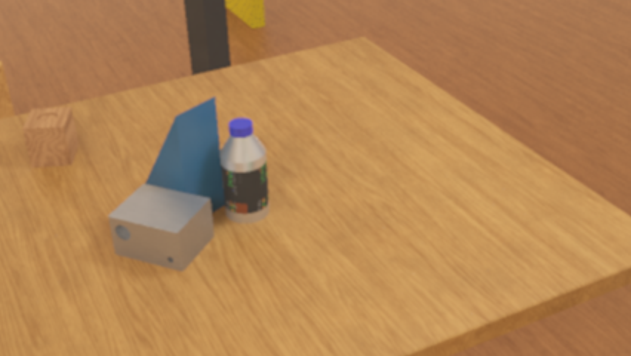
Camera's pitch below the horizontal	32 degrees
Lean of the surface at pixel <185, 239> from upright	0 degrees
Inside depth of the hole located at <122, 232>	12 mm
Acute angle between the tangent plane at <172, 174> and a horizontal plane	90 degrees
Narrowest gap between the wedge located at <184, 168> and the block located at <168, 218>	7 mm
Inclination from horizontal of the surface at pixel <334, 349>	0 degrees
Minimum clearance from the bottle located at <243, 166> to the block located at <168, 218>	39 mm
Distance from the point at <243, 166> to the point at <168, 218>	116 mm
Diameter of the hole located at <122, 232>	22 mm
